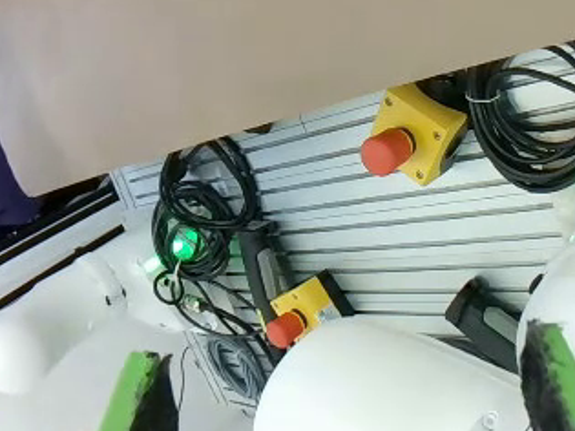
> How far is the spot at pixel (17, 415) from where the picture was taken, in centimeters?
153 centimeters
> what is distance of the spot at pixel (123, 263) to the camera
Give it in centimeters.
100 centimeters
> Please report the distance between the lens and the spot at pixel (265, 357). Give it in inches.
40 inches
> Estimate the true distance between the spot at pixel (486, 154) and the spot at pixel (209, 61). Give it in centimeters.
28 centimeters
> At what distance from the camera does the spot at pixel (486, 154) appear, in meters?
0.57 meters
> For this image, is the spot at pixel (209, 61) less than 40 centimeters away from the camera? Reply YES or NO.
NO
